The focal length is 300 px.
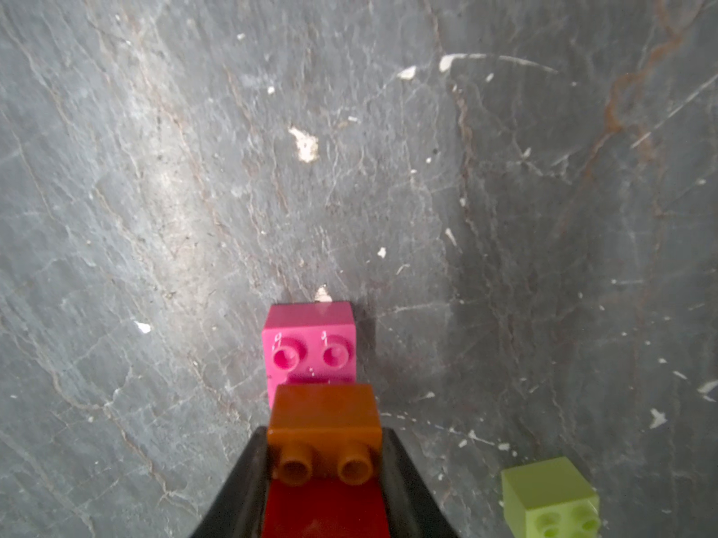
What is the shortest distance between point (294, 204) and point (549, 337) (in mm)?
118

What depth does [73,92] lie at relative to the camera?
8.7cm

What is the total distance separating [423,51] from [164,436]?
0.573 ft

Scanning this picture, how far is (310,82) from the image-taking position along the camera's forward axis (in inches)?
3.76

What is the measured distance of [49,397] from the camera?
0.12 m

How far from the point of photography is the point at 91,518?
13.6 cm

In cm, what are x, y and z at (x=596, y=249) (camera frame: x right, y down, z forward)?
(9.0, -0.7, 12.6)

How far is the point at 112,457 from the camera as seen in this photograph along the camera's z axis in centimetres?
12.7

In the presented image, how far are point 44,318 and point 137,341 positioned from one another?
3.5 cm

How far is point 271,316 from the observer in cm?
10.7

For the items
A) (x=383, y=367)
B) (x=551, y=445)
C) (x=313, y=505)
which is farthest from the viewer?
(x=551, y=445)

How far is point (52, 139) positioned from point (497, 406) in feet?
0.65

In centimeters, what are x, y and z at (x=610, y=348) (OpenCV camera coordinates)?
(10.7, 3.2, 14.1)

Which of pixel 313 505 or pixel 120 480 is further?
pixel 120 480

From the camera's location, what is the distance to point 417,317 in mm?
125

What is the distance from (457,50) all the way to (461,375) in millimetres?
115

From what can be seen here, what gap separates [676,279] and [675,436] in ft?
0.26

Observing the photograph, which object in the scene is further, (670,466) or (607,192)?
(670,466)

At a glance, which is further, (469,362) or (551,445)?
(551,445)

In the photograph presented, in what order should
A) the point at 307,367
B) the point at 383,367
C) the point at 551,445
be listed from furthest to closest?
1. the point at 551,445
2. the point at 383,367
3. the point at 307,367

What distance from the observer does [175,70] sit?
8.9cm

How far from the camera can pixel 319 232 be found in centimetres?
11.0

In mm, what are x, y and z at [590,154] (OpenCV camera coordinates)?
(80, -37, 114)
